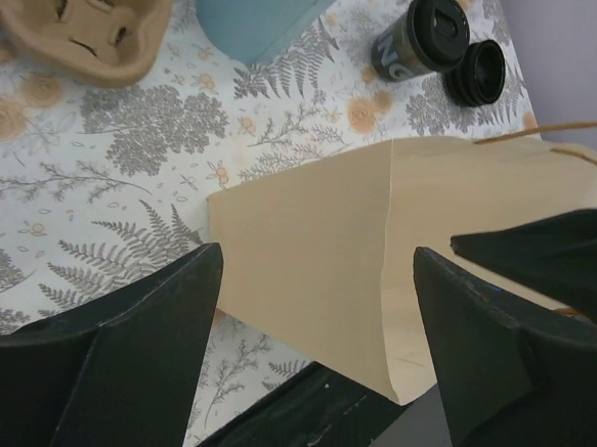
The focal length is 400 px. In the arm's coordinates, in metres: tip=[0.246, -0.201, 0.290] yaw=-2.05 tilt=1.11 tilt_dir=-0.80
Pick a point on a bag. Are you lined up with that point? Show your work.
Bag: at (320, 237)
Where the gripper would land, going straight down: (164, 257)
Error right in the picture ≈ 0.042 m
Error up in the picture ≈ 0.010 m
Picture right, in the arm's axes = (cos(yaw), sin(yaw)) = (cos(-2.05), sin(-2.05)) = (-0.461, -0.887)
Picture up, in the arm's axes = (-sin(yaw), cos(yaw)) = (0.887, -0.461)
Move = error right × picture right + error up × picture up = 0.042 × (-0.461, -0.887) + 0.010 × (0.887, -0.461) = (-0.010, -0.042) m
New position = tip + move = (0.246, -0.201) + (-0.010, -0.042) = (0.236, -0.243) m
Length of the move = √((-0.010)² + (-0.042)²) = 0.043 m
Lined up (within 0.02 m)? 0.043 ≥ 0.02, so no
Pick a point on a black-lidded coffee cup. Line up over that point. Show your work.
Black-lidded coffee cup: at (426, 42)
Where the gripper would land, going straight down: (164, 257)
Error right in the picture ≈ 0.231 m
Error up in the picture ≈ 0.233 m
Picture right, in the arm's axes = (cos(yaw), sin(yaw)) = (cos(-2.05), sin(-2.05)) = (-0.461, -0.887)
Picture up, in the arm's axes = (-sin(yaw), cos(yaw)) = (0.887, -0.461)
Move = error right × picture right + error up × picture up = 0.231 × (-0.461, -0.887) + 0.233 × (0.887, -0.461) = (0.100, -0.312) m
New position = tip + move = (0.246, -0.201) + (0.100, -0.312) = (0.346, -0.513) m
Length of the move = √(0.100² + (-0.312)²) = 0.328 m
Already lined up (within 0.02 m)? 0.328 ≥ 0.02, so no
